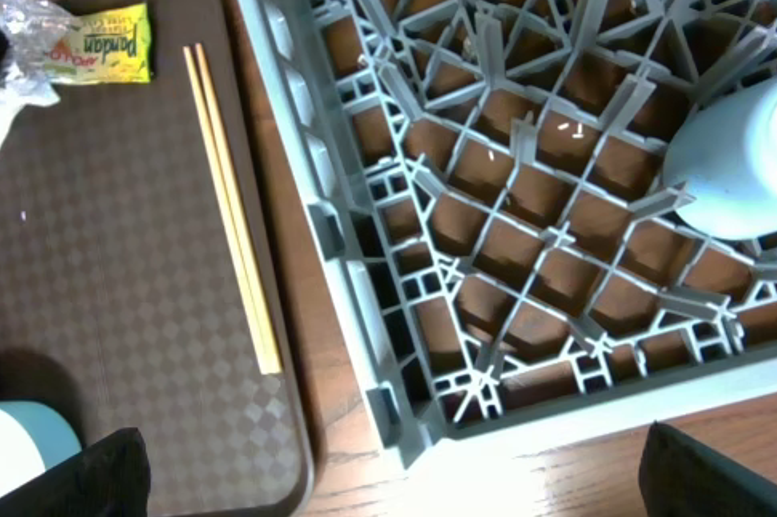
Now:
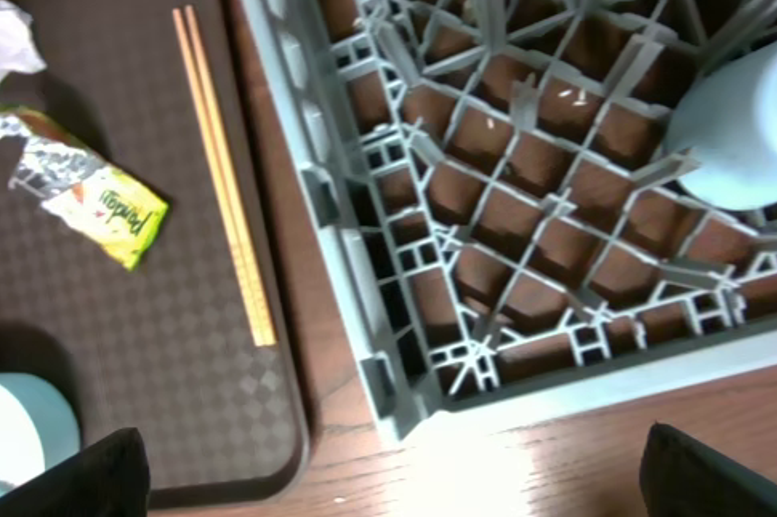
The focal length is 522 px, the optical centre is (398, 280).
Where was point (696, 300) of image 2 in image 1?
[695, 328]
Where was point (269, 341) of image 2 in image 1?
[275, 369]
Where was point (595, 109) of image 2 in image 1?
[593, 142]
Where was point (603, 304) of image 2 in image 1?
[603, 333]
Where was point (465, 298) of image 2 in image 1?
[468, 326]
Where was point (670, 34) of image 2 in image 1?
[664, 71]
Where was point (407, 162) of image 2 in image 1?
[410, 194]
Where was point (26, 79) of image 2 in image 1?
[42, 116]
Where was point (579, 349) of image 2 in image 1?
[581, 377]
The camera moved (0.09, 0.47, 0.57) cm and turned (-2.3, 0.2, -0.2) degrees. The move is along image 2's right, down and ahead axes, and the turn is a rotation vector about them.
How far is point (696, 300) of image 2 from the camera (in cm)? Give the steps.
In image 1: (695, 328)
Lens distortion: small
Without the rotation = (695, 328) rotated by (2.3, -0.2, 0.2) degrees = (692, 308)
Parallax in y = 308 - 300 = 8 px, too small to triangulate
Depth ≈ 29.2 cm
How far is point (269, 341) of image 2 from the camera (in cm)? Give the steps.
In image 1: (275, 369)
Lens distortion: small
Without the rotation = (275, 369) rotated by (2.3, -0.2, 0.2) degrees = (274, 347)
Parallax in y = 347 - 341 = 6 px, too small to triangulate
Depth ≈ 35.6 cm
